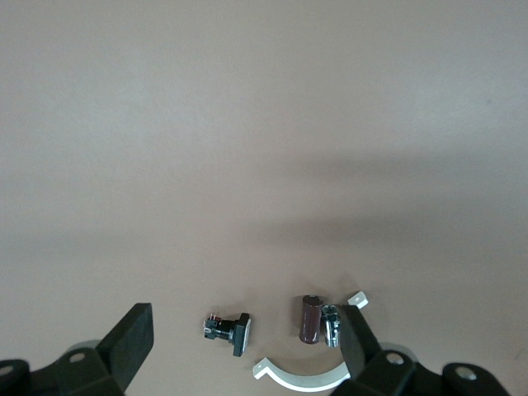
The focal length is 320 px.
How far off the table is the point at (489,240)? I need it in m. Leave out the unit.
0.000
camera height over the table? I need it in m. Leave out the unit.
0.425
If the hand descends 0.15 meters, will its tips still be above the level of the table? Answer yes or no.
yes
